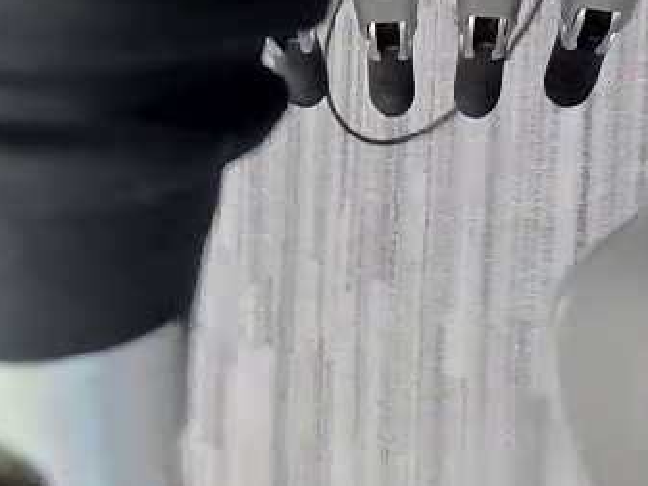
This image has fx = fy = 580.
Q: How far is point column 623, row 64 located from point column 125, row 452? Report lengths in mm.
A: About 612 mm.
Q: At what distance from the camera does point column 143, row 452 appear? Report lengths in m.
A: Maybe 0.077 m.
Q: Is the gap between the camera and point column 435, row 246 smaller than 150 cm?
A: yes
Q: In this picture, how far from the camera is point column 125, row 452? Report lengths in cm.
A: Its depth is about 7.6 cm.
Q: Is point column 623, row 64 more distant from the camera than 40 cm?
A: yes
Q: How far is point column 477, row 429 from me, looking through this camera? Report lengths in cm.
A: 68.6 cm, roughly.
